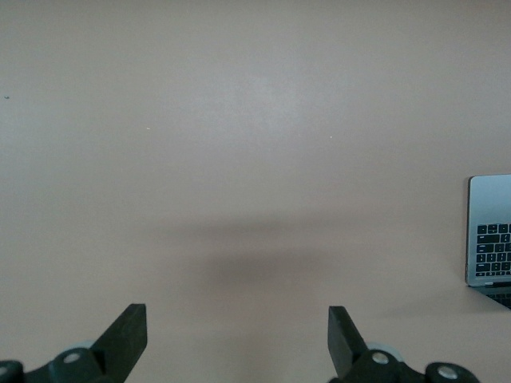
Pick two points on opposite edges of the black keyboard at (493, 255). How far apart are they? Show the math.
True span: about 10.0 cm
Endpoints: (493, 224), (493, 276)
Span in pixels = 276 - 224 = 52 px
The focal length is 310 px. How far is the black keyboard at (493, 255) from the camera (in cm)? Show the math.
Distance = focal length * true span / span in pixels = 310 * 10.0 / 52 = 59.6 cm
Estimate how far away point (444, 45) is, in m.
0.53
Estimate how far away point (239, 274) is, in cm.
58.9
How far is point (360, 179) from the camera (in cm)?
56.3
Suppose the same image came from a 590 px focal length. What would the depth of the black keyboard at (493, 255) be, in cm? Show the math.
Distance = focal length * true span / span in pixels = 590 * 10.0 / 52 = 113.5 cm
